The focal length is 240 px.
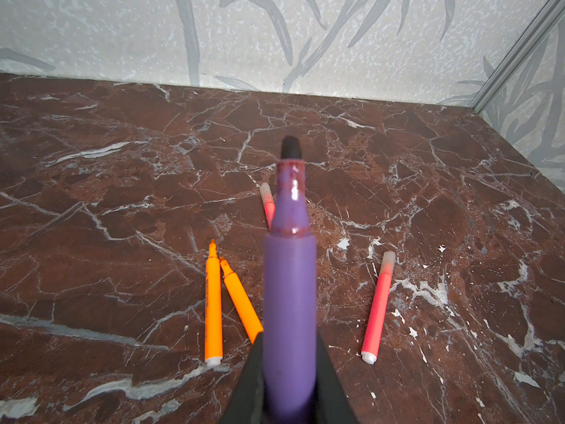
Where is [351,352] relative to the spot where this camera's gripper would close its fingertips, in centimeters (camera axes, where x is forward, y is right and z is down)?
(15.2, 7.0, 8.6)

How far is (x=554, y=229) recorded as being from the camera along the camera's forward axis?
0.42 m

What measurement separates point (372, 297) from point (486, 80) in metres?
0.77

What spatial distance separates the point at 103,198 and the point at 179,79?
31.4 centimetres

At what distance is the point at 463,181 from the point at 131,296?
56.9cm

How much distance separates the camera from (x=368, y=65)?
1.867 feet

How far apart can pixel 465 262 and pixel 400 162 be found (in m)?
0.20

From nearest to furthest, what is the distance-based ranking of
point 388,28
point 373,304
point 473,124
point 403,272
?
point 373,304 → point 403,272 → point 388,28 → point 473,124

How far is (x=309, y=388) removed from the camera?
0.06 meters

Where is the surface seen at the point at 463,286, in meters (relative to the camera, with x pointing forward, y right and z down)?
(0.317, 0.248, 0.095)

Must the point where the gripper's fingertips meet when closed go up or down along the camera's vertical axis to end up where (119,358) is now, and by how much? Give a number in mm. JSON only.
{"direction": "down", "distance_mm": 70}

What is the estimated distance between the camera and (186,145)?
38.6cm

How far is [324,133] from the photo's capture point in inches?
18.52

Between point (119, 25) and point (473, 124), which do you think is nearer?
point (119, 25)

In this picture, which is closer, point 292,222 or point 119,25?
point 292,222

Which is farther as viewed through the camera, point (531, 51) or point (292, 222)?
point (531, 51)

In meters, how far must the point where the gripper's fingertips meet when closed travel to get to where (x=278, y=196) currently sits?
0.06

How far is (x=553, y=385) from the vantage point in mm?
259

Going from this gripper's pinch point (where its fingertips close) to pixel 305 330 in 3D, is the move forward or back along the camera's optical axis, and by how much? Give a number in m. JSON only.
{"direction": "back", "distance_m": 0.032}

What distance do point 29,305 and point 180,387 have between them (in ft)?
0.52

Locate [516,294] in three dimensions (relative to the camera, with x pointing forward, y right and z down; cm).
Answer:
(32.4, 33.0, 10.8)

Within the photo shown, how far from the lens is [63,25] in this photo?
414 mm

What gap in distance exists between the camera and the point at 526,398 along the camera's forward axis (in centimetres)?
24.8

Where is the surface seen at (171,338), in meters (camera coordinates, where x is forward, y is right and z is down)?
(0.231, -0.105, 0.112)

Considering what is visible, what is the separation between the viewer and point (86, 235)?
10.83 inches

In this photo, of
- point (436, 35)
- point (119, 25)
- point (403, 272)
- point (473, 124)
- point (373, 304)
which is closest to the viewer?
point (373, 304)

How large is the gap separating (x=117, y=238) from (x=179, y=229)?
6.5 centimetres
